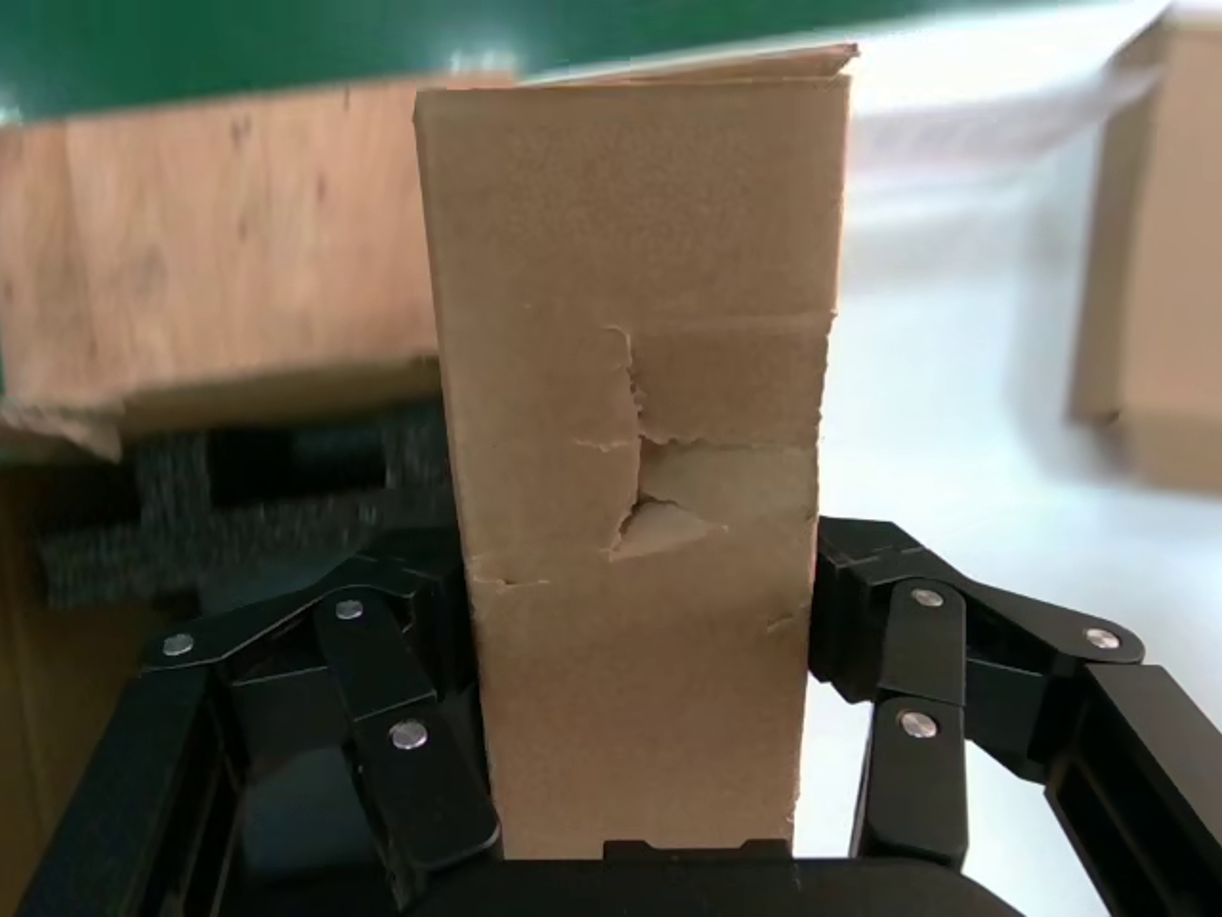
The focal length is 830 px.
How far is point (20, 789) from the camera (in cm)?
43.8
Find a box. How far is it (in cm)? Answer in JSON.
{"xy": [632, 199], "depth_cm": 10.9}
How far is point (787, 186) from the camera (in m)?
0.109
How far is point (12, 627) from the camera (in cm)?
44.9
